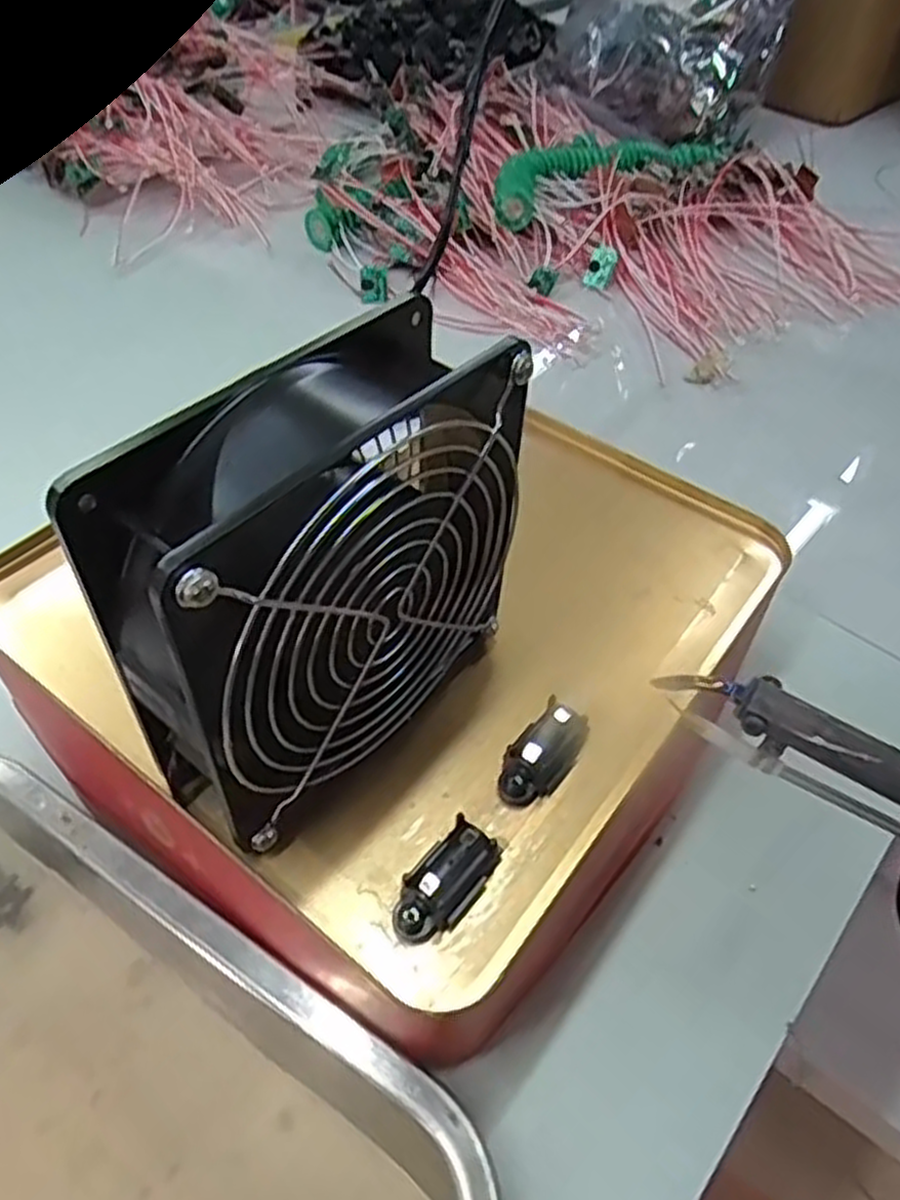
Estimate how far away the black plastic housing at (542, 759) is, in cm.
25.4
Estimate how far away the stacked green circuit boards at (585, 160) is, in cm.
65.6
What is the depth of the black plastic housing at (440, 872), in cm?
22.8
